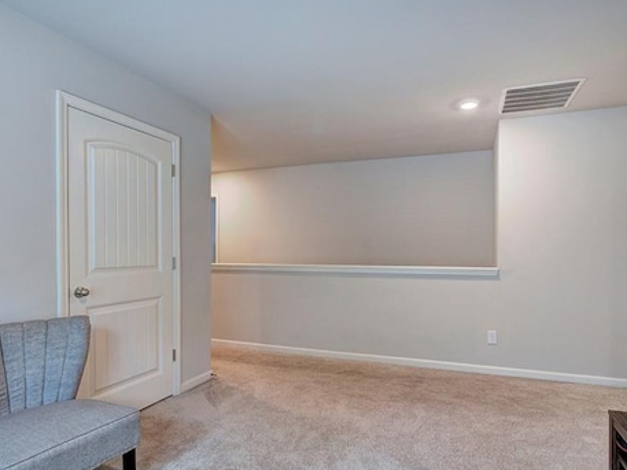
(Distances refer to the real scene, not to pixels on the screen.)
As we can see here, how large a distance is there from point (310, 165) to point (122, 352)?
3.46m

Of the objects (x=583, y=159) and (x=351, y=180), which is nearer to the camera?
(x=583, y=159)

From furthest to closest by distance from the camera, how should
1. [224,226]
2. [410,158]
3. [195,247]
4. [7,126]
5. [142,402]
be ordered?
[224,226] > [410,158] > [195,247] > [142,402] > [7,126]

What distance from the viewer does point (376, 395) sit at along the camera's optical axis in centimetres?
298

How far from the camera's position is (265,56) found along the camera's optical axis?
2.42 meters

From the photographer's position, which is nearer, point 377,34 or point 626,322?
point 377,34

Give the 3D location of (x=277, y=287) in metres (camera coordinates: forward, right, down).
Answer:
(4.45, -0.38, 0.59)

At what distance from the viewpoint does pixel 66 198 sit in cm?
230

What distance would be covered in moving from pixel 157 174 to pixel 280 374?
196cm

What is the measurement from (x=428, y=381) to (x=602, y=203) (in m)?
2.03

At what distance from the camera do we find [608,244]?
3043mm

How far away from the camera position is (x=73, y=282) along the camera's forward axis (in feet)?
7.61

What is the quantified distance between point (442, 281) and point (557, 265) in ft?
3.22

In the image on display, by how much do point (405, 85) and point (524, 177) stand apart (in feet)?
4.54

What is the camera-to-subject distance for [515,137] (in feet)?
11.0

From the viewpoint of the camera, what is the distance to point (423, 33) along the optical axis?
2122 millimetres

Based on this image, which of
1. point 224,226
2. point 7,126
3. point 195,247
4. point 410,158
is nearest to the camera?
point 7,126

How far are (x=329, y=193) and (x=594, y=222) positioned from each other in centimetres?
305

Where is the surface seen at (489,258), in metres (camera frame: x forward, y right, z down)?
(4.52, 2.06, 0.28)

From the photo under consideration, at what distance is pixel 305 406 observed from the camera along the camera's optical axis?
9.17 ft

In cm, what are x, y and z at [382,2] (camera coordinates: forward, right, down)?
(187, 32, -106)

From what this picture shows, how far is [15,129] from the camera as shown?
2.09 metres

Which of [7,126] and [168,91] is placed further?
[168,91]
